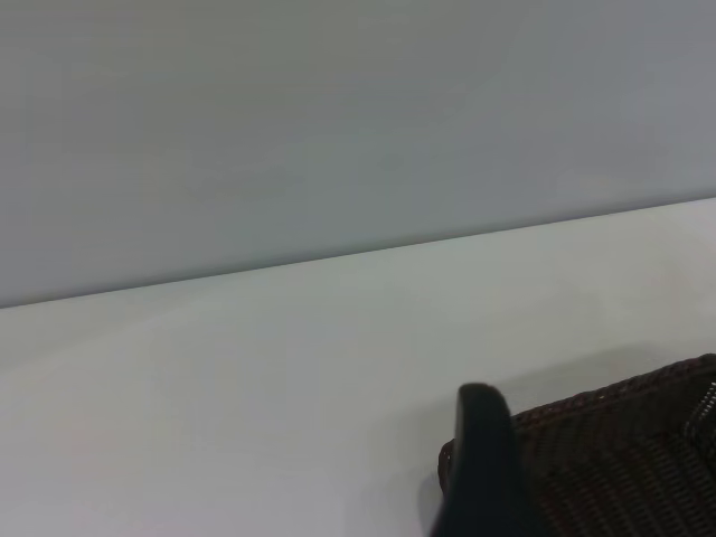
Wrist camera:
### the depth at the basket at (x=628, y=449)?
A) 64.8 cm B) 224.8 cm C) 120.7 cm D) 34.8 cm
A) 64.8 cm

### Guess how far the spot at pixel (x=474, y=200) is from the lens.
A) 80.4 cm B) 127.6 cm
A) 80.4 cm

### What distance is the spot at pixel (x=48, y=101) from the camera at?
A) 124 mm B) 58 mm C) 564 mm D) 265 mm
C) 564 mm

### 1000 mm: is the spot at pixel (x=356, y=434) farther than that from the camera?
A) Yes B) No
B) No

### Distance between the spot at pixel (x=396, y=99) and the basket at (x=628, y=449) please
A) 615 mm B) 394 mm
B) 394 mm

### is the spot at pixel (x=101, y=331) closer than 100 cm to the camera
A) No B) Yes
B) Yes

